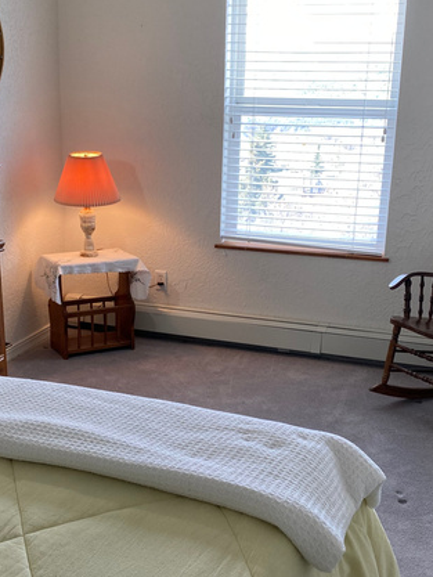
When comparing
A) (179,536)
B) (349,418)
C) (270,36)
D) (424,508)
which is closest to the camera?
(179,536)

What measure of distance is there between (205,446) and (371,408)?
6.50ft

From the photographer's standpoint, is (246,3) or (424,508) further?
(246,3)

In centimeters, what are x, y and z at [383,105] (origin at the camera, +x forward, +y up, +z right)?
(363, 90, 83)

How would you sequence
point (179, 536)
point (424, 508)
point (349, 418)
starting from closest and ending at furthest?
1. point (179, 536)
2. point (424, 508)
3. point (349, 418)

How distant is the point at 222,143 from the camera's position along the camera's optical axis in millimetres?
3891

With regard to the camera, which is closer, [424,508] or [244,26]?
[424,508]

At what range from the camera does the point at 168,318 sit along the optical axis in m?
4.15

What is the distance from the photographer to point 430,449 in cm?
288

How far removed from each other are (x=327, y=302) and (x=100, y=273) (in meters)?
1.28

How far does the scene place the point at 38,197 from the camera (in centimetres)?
394

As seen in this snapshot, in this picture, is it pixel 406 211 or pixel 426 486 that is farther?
pixel 406 211

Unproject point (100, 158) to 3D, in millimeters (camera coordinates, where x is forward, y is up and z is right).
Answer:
(3757, 674, -606)

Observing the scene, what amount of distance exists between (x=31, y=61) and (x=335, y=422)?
2.40m

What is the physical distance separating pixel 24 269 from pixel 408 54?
2.23 metres

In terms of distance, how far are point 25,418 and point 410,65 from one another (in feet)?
9.15

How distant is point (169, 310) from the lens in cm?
415

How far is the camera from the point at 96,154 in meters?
3.78

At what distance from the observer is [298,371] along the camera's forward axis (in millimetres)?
3701

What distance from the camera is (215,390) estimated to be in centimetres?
341

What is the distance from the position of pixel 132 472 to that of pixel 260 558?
0.95ft

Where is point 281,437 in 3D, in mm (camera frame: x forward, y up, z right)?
(1497, -313, 136)

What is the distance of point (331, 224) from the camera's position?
12.6ft
